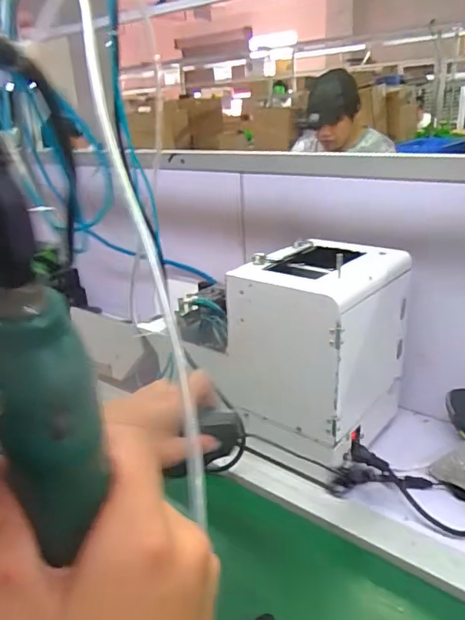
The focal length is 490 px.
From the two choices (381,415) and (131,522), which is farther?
(381,415)

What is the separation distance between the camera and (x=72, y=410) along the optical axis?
16.2 centimetres

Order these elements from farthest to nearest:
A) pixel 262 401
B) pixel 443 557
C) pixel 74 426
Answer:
pixel 262 401
pixel 443 557
pixel 74 426

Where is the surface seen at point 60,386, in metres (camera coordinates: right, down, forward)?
(-0.056, 0.025, 0.159)

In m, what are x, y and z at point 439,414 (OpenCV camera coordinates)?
(0.335, 0.170, 0.795)

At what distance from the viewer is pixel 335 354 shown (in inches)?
22.81

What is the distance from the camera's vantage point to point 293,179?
84.5 cm

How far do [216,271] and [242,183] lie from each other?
0.208 meters

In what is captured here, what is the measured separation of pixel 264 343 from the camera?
0.656 metres

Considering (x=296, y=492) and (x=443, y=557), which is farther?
(x=296, y=492)

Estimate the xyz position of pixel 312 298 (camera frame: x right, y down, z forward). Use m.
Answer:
(0.094, -0.013, 0.574)

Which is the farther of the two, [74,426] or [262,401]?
[262,401]

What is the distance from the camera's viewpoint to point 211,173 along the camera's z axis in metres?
0.966

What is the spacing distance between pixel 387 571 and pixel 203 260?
26.90 inches

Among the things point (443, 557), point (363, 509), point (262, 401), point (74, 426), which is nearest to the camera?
point (74, 426)

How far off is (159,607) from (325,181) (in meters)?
0.734

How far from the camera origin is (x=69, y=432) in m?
0.163

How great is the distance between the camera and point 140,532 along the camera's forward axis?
0.168m

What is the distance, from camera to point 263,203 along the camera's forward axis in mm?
903

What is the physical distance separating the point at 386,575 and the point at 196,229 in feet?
2.346

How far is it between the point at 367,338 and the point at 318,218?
0.929 ft

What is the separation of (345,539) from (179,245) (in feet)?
2.242

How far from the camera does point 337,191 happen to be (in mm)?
801
